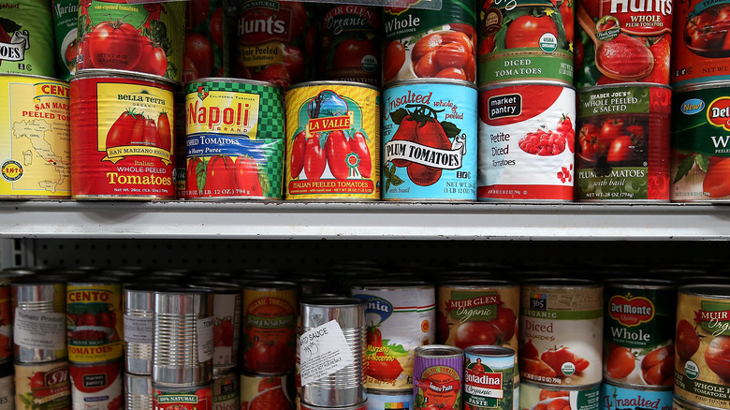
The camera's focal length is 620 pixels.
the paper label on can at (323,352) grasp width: 7.2 cm
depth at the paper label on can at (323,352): 64.4 cm
